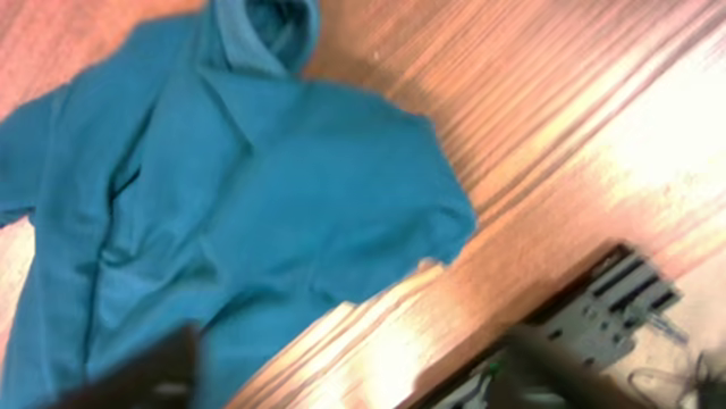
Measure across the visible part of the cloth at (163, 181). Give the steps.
Real size ~ 30.6 cm
Edges: (91, 67), (273, 356)
Size in pixels = sqrt((273 - 91)**2 + (356 - 67)**2) = 342 px
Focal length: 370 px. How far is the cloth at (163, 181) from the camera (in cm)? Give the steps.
Distance = focal length * real size / size in pixels = 370 * 30.6 / 342 = 33.1 cm
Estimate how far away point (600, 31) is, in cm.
27.3
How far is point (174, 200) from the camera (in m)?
0.323
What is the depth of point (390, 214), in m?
0.310
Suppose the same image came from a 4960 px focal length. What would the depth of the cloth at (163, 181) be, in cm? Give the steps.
Distance = focal length * real size / size in pixels = 4960 * 30.6 / 342 = 443.8 cm
